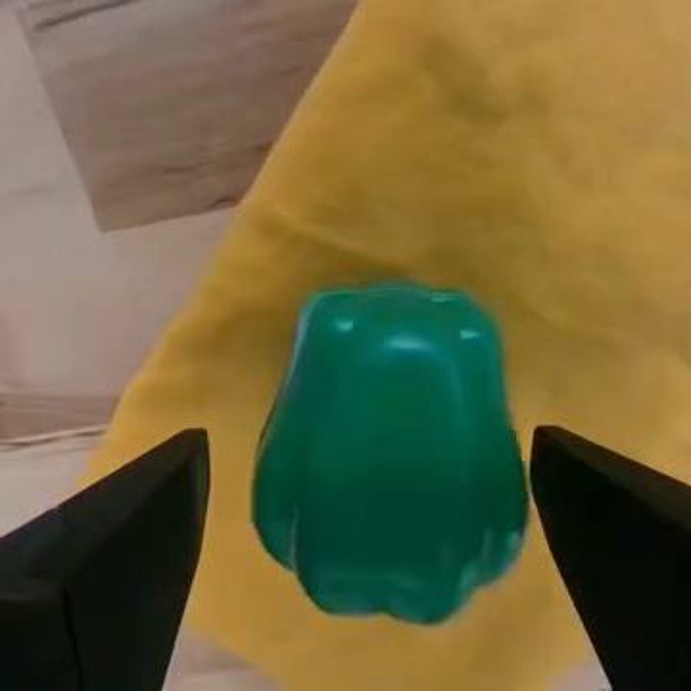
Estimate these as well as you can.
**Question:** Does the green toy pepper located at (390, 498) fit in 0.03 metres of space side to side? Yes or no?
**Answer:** No

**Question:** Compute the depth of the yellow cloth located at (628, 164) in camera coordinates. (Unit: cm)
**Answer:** About 10.0 centimetres.

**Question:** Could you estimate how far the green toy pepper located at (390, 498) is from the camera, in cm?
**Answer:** That's 9.4 centimetres.

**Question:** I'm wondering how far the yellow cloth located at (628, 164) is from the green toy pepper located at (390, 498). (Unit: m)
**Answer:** The distance is about 0.065 metres.

